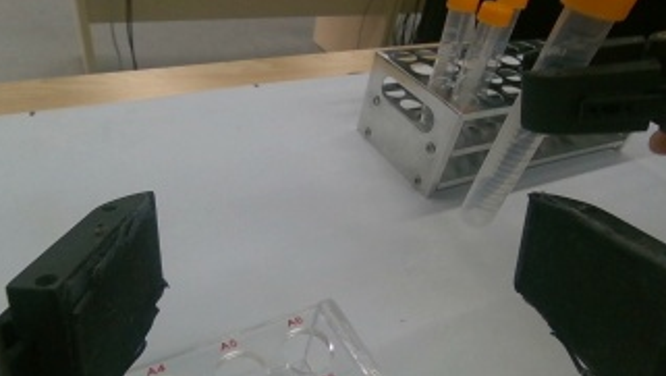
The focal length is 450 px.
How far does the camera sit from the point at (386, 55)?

36.9 cm

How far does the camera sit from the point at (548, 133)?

17.2 cm

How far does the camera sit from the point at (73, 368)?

6.1 cm

